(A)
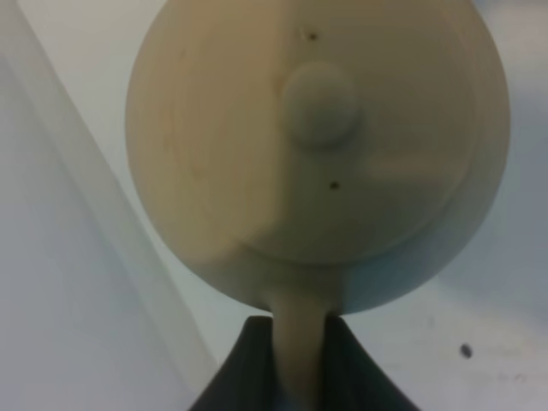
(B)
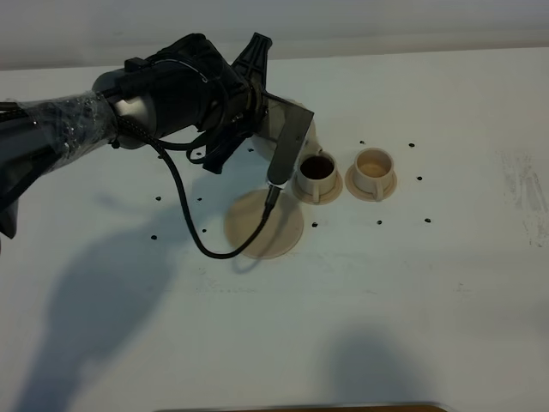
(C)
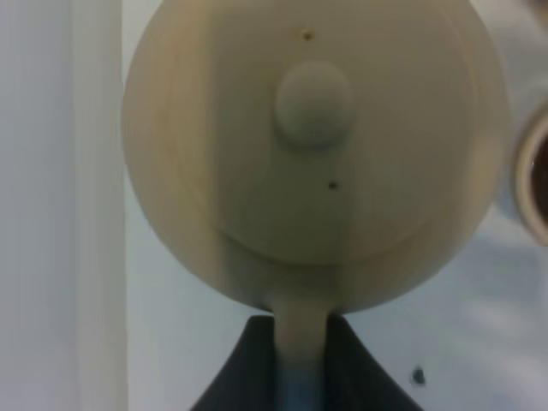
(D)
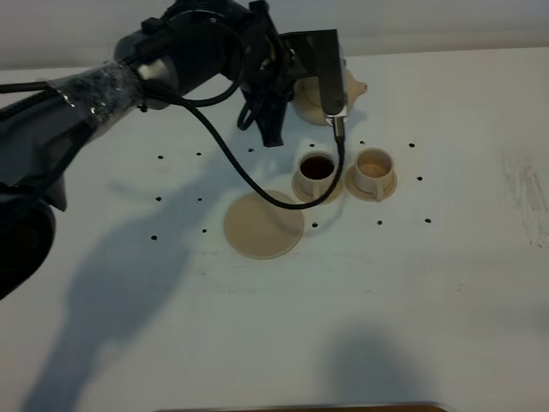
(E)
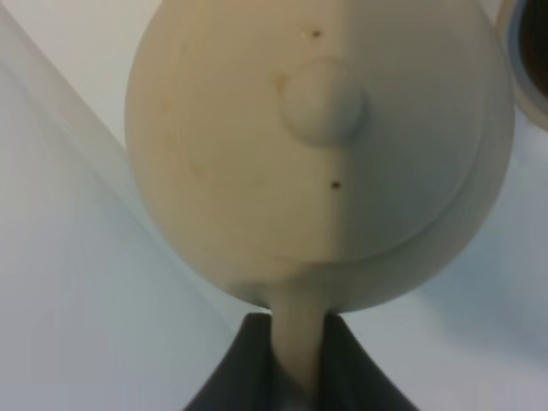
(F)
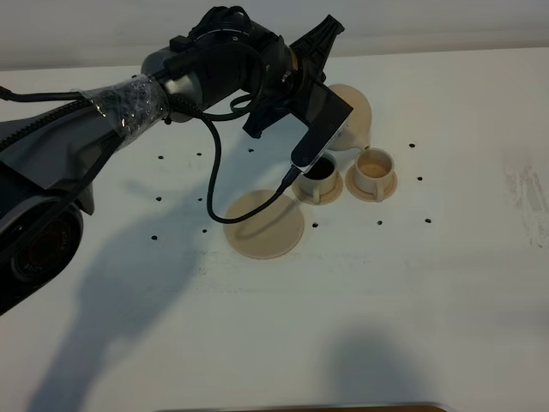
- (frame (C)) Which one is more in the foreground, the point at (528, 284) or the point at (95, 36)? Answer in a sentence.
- That's the point at (528, 284).
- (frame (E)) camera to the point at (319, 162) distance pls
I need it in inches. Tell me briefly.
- Close to 3.7 in.
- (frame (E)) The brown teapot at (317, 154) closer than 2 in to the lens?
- nope
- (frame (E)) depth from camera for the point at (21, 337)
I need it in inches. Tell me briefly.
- Depth: 12.8 in.
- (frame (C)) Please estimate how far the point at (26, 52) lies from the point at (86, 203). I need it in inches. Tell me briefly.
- Just about 3.9 in.
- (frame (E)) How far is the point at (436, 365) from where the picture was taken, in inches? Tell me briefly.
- 11.1 in.
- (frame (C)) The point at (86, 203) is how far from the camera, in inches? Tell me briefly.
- Maybe 13.7 in.
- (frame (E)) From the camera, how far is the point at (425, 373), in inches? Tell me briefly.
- Estimated at 11.5 in.
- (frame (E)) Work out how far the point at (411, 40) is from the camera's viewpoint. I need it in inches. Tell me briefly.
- 3.8 in.
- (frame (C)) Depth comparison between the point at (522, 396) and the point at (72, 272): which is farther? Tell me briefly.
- Probably the point at (72, 272).
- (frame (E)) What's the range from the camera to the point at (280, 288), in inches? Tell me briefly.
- Approximately 3.9 in.
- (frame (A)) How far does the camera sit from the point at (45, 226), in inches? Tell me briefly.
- Around 14.3 in.
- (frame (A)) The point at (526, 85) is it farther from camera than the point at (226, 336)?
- nope
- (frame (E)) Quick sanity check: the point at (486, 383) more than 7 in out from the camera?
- yep
